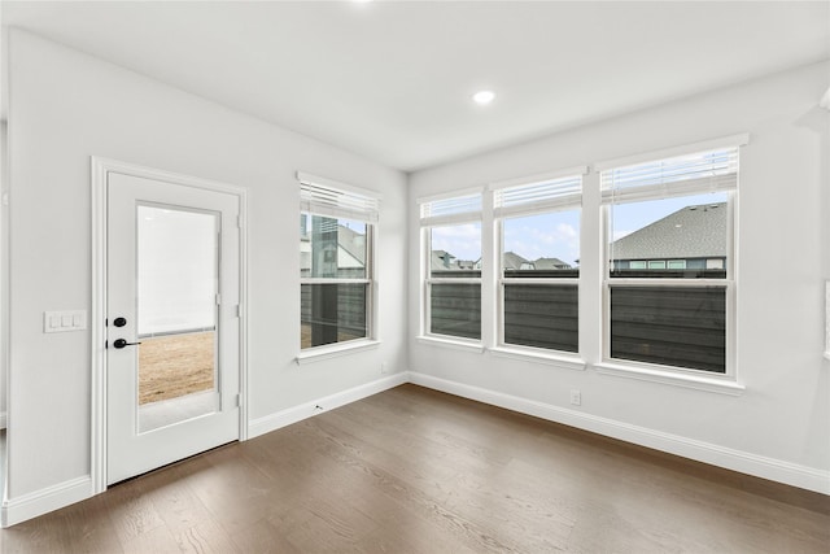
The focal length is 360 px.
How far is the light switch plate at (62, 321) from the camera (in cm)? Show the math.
Edge pixels: (43, 322), (87, 320)
Physical size ≈ 27.0 cm
Apparent size = √((87 − 43)² + (322 − 320)²) = 44 px
Depth = focal length × physical size ÷ apparent size = 360 × 27.0 ÷ 44 = 220.9 cm
